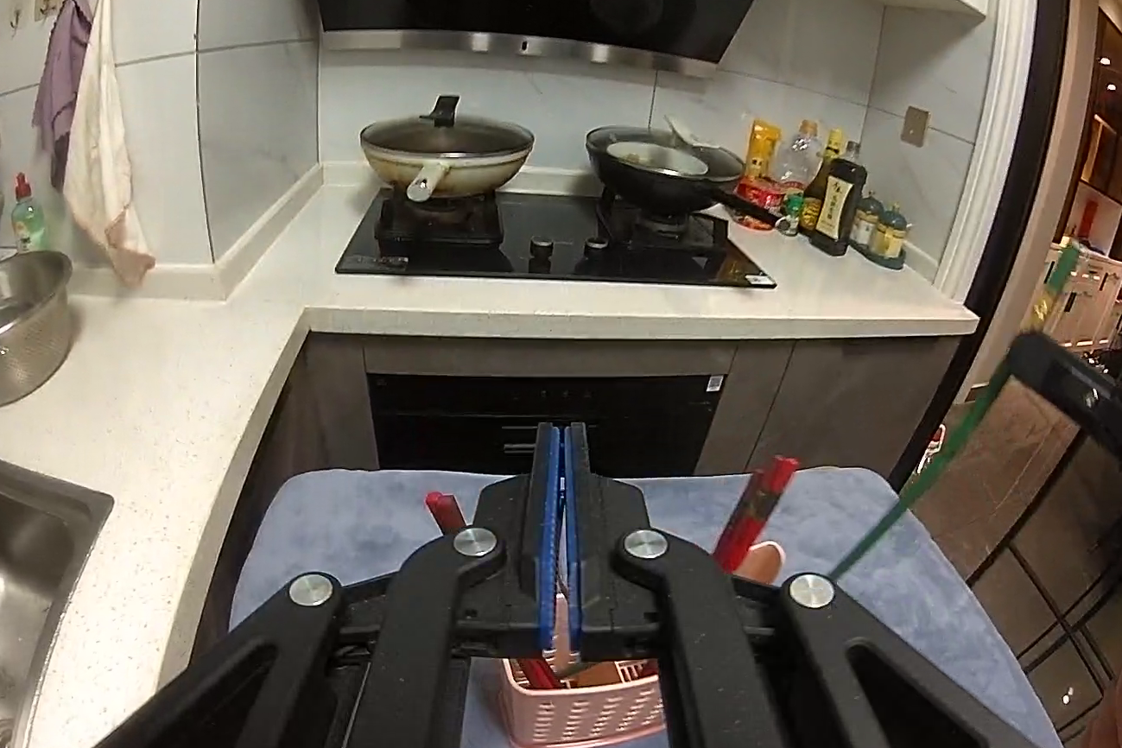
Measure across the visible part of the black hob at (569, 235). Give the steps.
True size ≈ 72.0 cm
Edge pixels: (356, 228), (733, 241)
Size in the image = √((733 - 356)² + (241 - 228)²) = 377 px
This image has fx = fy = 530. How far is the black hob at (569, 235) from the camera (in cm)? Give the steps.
Depth = focal length × true size / size in the image = 530 × 72.0 / 377 = 101.2 cm
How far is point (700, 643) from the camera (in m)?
0.058
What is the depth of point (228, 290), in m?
0.672
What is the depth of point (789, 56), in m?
1.187
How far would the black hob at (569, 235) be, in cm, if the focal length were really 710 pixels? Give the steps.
Depth = focal length × true size / size in the image = 710 × 72.0 / 377 = 135.6 cm
